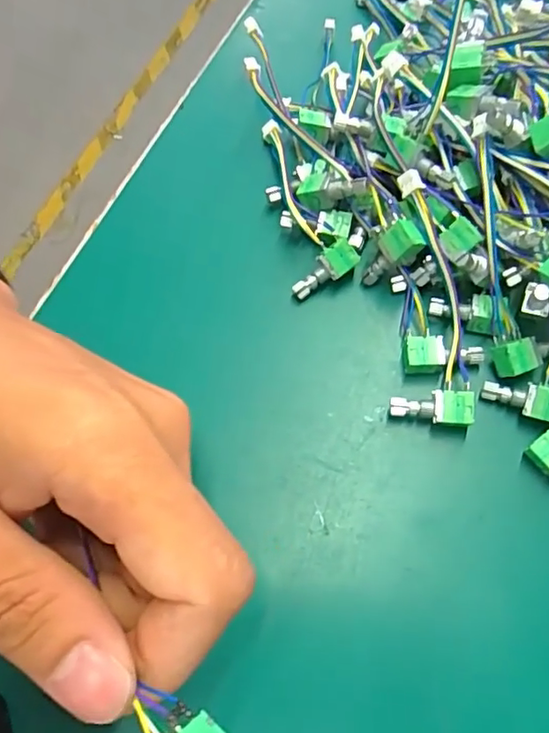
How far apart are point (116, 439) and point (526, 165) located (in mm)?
173

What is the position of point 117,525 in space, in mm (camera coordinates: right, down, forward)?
(-33, 35, 123)

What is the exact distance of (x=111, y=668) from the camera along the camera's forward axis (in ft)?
0.403

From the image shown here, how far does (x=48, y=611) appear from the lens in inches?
4.84

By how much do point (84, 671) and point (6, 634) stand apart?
0.018 meters

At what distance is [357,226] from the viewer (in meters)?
0.228

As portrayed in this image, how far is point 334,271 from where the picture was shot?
218 millimetres

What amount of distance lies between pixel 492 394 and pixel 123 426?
0.133 meters

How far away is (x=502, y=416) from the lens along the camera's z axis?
7.90 inches

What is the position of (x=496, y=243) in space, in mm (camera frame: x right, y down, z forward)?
(83, -45, 203)

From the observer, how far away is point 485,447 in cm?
19.6

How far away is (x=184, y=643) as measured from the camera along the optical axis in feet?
0.406

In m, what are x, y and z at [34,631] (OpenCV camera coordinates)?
(-0.051, 0.057, 0.122)

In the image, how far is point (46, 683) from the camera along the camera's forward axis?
12.3 centimetres

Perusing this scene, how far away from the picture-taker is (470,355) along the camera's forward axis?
20.2 cm
